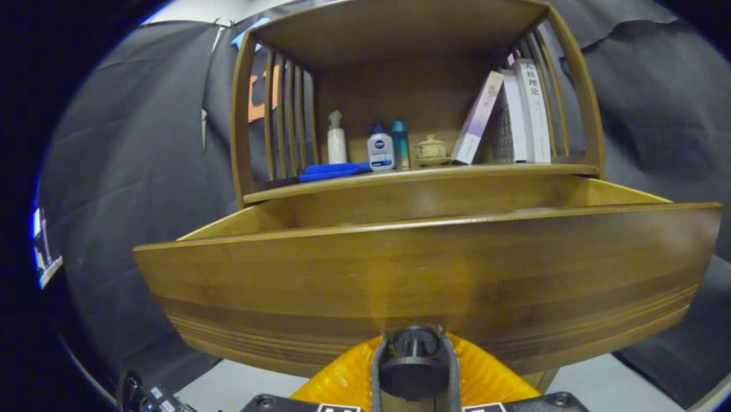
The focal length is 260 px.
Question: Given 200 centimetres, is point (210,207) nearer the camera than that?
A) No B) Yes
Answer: B

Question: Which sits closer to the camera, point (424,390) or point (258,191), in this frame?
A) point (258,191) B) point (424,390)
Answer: B

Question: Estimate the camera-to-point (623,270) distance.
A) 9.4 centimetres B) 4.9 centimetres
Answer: A

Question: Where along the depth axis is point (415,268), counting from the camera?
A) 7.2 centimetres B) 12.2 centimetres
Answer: B

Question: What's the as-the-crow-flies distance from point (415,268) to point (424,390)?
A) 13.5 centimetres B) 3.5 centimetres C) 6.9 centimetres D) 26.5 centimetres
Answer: C

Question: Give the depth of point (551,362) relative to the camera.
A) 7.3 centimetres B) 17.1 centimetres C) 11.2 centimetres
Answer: C

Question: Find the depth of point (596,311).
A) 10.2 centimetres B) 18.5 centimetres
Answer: A

